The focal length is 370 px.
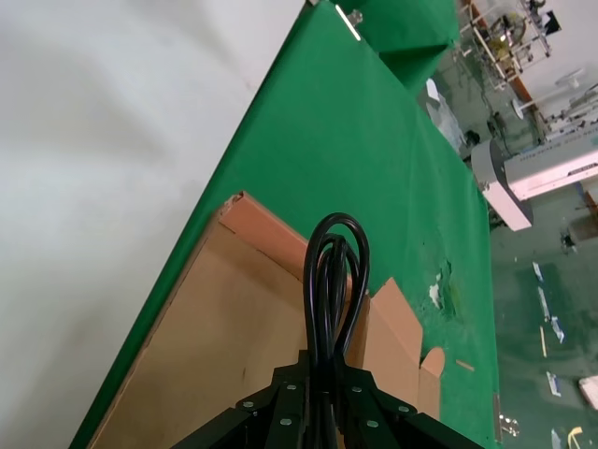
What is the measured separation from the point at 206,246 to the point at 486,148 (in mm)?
2943

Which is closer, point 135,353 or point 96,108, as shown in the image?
point 135,353

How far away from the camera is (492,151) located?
2.797 metres

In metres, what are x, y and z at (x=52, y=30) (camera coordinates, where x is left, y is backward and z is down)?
(0.201, -0.293, -0.159)

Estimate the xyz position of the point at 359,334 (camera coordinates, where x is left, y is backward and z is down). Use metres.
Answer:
(-0.058, -0.367, 0.108)

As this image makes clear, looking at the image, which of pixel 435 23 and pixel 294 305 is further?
pixel 435 23

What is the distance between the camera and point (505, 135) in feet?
14.921

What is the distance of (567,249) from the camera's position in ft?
15.664

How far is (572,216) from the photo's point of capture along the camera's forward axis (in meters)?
5.578

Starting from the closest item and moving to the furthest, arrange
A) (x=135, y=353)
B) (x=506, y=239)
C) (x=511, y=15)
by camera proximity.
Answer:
(x=135, y=353), (x=506, y=239), (x=511, y=15)

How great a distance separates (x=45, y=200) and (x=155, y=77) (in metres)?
0.164

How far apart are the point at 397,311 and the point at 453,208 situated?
1.302ft

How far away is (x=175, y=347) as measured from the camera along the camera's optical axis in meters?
0.282

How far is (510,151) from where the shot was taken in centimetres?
442.2

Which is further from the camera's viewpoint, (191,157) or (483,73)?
(483,73)

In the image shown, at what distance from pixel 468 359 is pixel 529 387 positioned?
102.47 inches

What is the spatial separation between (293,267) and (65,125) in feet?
0.764

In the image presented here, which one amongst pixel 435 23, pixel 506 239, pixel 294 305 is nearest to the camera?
pixel 294 305

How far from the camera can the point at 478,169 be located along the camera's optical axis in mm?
2718

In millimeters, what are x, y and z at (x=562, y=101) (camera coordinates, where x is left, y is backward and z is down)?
(-3907, -5398, -1871)

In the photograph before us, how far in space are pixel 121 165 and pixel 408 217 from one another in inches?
17.79

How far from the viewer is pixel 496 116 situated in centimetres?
453.4

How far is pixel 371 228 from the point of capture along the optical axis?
523 mm
